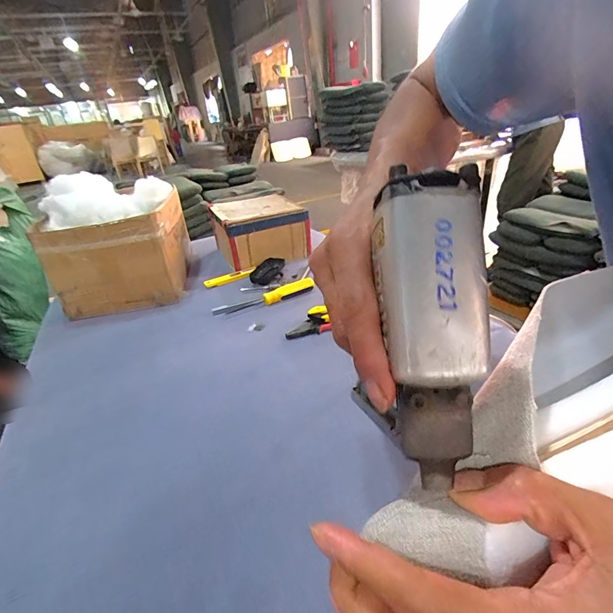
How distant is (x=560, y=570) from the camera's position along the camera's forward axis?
14.2 cm

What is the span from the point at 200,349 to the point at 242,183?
86.15 inches

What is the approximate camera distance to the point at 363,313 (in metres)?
0.166

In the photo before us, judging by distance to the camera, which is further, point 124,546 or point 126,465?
point 126,465

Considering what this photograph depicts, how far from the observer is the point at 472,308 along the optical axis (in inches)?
5.80

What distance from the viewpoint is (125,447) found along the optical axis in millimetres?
452

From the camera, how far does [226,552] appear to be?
34.0 cm

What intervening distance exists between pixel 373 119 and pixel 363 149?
176 millimetres

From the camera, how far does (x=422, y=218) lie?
152mm

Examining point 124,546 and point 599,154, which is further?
point 124,546

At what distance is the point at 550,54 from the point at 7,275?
2395 mm

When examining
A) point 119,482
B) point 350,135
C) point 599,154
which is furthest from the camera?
point 350,135

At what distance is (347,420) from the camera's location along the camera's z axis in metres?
0.456

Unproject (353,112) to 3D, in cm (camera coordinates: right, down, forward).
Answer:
(28.7, -119.2, 224.7)

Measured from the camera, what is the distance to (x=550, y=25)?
0.230 m

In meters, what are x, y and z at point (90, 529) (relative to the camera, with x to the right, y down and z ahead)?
(-0.216, 0.223, 0.366)

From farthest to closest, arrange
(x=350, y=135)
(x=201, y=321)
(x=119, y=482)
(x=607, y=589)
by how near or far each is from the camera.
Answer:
(x=350, y=135) → (x=201, y=321) → (x=119, y=482) → (x=607, y=589)

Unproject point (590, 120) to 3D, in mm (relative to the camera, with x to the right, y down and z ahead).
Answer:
(187, -122, 242)

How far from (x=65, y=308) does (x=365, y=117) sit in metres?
2.061

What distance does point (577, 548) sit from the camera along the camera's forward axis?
14.0 centimetres

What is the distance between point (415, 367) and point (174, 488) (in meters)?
0.363

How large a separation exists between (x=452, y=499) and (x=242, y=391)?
0.411 metres

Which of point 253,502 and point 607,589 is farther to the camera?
point 253,502
